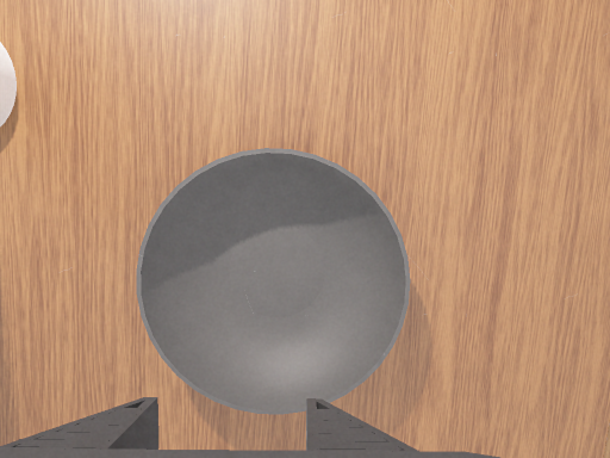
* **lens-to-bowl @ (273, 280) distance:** 321 mm.
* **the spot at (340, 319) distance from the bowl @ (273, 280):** 60 mm.
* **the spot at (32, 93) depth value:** 304 mm.
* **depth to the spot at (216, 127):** 309 mm.
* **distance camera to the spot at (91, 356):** 332 mm.
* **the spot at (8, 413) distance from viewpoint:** 337 mm.
